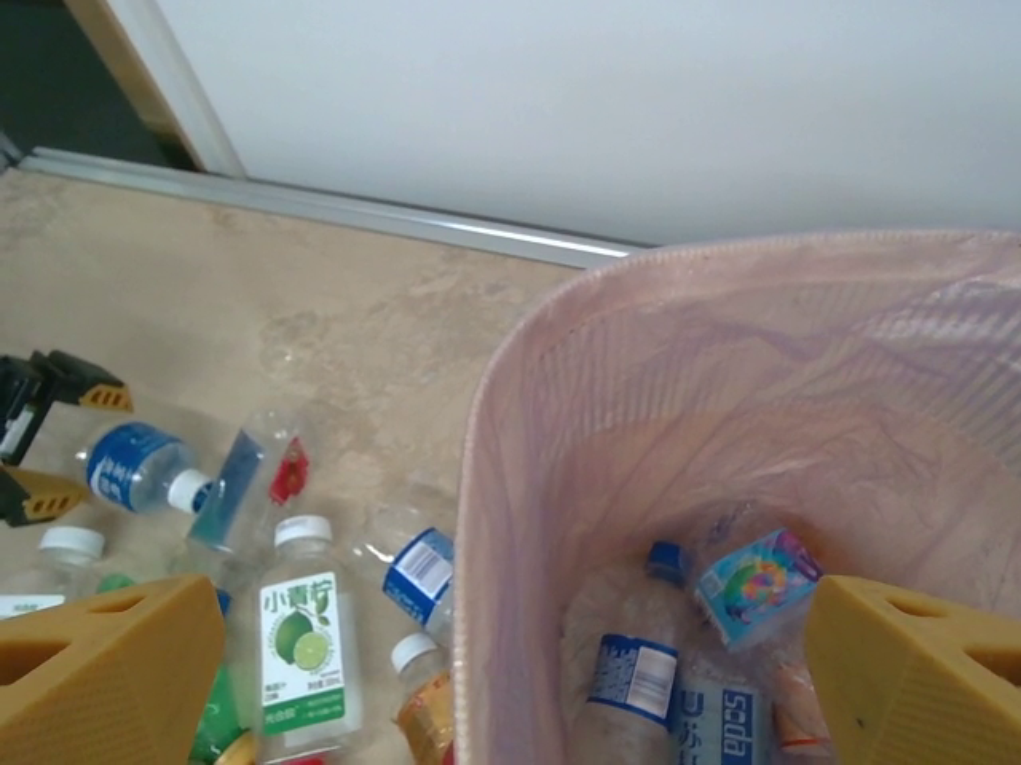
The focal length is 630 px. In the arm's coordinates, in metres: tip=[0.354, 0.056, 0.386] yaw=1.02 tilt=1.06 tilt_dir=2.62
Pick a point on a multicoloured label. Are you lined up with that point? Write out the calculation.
Multicoloured label: pixel (753, 582)
Going straight down, the gripper lands at: (542, 752)
Error right in the picture ≈ 0.119 m
Error up in the picture ≈ 0.077 m
Picture right, in the arm's axes = (cos(yaw), sin(yaw)) = (cos(1.02), sin(1.02)) = (0.523, 0.852)
Picture up, in the arm's axes = (-sin(yaw), cos(yaw)) = (-0.852, 0.523)
Move = error right × picture right + error up × picture up = 0.119 × (0.523, 0.852) + 0.077 × (-0.852, 0.523) = (-0.003, 0.142) m
New position = tip + move = (0.354, 0.056) + (-0.003, 0.142) = (0.351, 0.198) m
Length of the move = √((-0.003)² + 0.142²) = 0.142 m
Lined up (within 0.02 m)? 0.142 ≥ 0.02, so no
